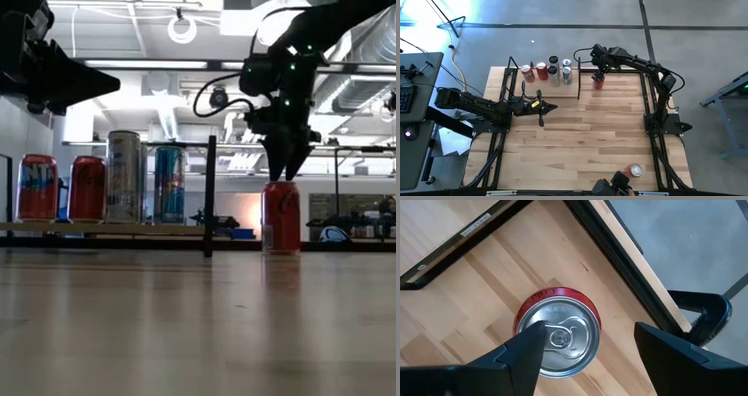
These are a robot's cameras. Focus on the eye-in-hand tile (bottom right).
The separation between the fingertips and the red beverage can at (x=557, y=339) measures 25 mm.
